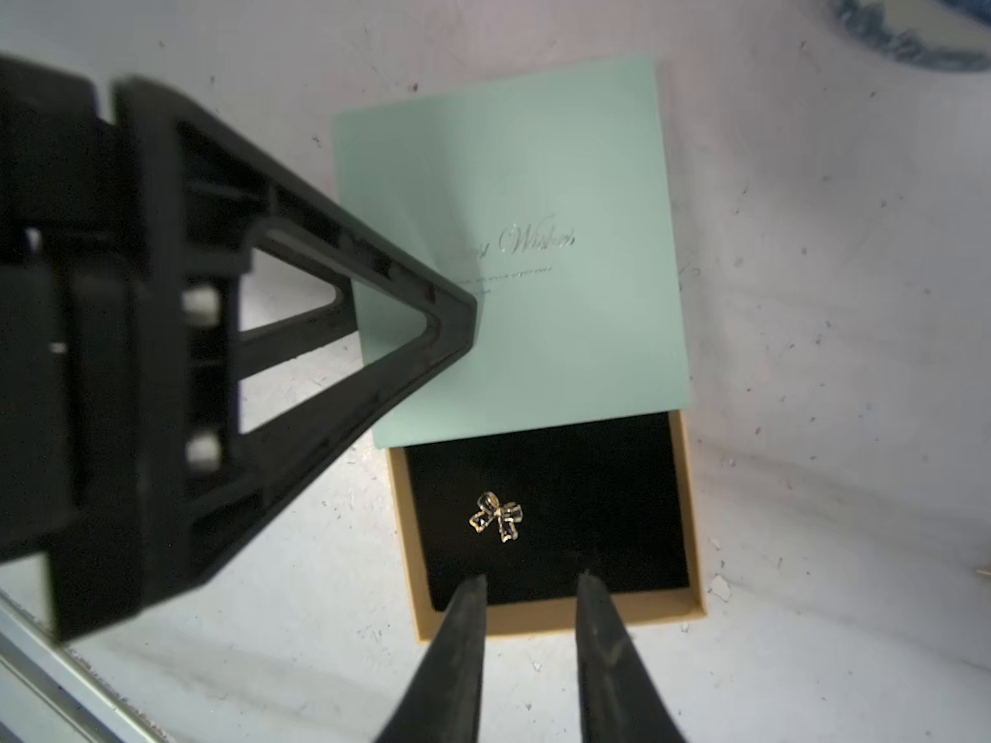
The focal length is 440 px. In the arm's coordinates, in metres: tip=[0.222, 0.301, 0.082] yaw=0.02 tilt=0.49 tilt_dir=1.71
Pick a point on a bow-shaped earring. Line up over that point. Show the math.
Bow-shaped earring: at (507, 512)
Spot straight below the gripper: (547, 513)
Offset right in the image ~ -0.014 m
Offset up in the image ~ 0.000 m
Image right, in the arm's axes = (cos(yaw), sin(yaw)) = (cos(0.02), sin(0.02)) = (1.000, 0.020)
Image up, in the arm's axes = (-sin(yaw), cos(yaw)) = (-0.020, 1.000)
Move = offset right * image right + offset up * image up = -0.014 * (1.000, 0.020) + 0.000 * (-0.020, 1.000) = (-0.014, 0.000) m
Target = tip + move = (0.222, 0.301) + (-0.014, 0.000) = (0.208, 0.301) m
Distance to move = sqrt((-0.014)**2 + 0.000**2) = 0.014 m
Lined up to begin with (within 0.02 m)? 0.014 < 0.02, so yes
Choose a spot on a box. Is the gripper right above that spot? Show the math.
Box: at (597, 480)
Spot straight below the gripper: (547, 513)
Offset right in the image ~ 0.018 m
Offset up in the image ~ 0.012 m
Image right, in the arm's axes = (cos(yaw), sin(yaw)) = (cos(0.02), sin(0.02)) = (1.000, 0.020)
Image up, in the arm's axes = (-sin(yaw), cos(yaw)) = (-0.020, 1.000)
Move = offset right * image right + offset up * image up = 0.018 * (1.000, 0.020) + 0.012 * (-0.020, 1.000) = (0.018, 0.012) m
Target = tip + move = (0.222, 0.301) + (0.018, 0.012) = (0.240, 0.313) m
Distance to move = sqrt(0.018**2 + 0.012**2) = 0.022 m
Lined up (within 0.02 m)? 0.022 >= 0.02, so no
